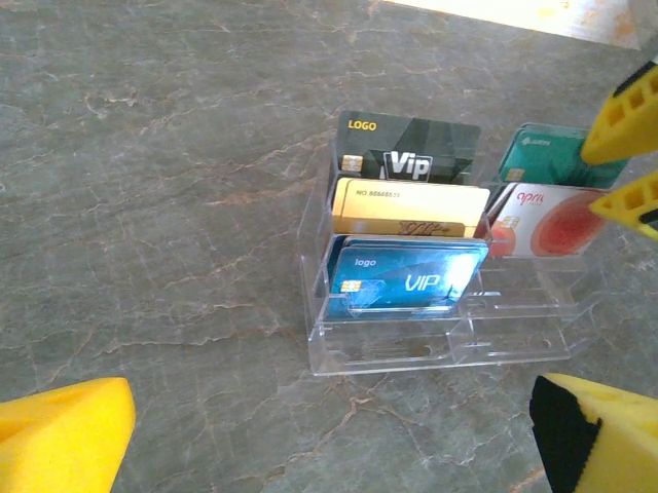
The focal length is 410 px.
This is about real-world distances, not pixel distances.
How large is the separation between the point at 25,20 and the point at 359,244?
35.3 centimetres

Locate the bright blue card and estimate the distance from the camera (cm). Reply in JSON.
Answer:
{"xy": [406, 278], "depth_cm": 23.2}

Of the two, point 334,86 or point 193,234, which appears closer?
point 193,234

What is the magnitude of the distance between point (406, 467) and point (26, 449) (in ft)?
0.706

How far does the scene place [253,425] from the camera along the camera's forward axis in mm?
225

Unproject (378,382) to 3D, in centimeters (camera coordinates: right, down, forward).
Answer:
(3.5, 8.5, 25.4)

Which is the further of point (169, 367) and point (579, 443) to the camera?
point (169, 367)

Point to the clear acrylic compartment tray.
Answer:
[411, 354]

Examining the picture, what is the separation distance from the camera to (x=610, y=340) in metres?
0.316

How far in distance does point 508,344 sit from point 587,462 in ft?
0.768

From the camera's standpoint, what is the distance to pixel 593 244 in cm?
36.6

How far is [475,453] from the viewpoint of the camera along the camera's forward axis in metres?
0.246

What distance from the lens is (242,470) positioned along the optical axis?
0.212 metres

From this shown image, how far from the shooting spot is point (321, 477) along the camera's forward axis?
220mm

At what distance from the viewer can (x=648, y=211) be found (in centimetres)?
19.2

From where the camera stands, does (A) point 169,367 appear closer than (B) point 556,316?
Yes

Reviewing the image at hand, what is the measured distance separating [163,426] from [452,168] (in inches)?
8.45

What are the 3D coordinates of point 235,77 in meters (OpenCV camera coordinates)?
(-0.080, -0.154, 0.364)

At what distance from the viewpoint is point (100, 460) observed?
8.5 centimetres
